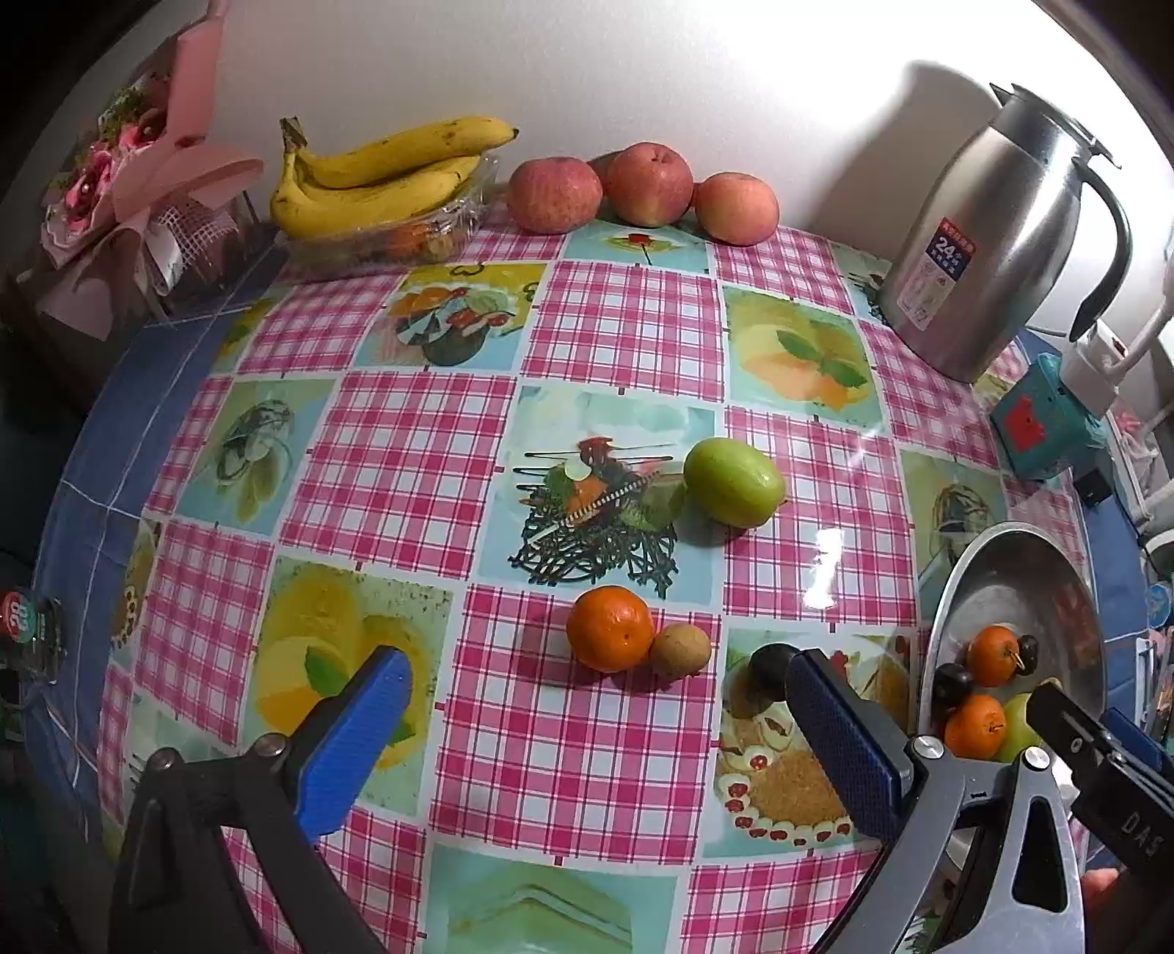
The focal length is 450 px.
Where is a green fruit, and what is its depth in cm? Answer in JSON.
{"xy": [731, 478], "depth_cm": 19.4}
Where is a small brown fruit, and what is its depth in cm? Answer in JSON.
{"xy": [682, 650], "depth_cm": 17.5}
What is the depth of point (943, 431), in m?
0.251
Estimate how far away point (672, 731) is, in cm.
18.3
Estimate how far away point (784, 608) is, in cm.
20.4
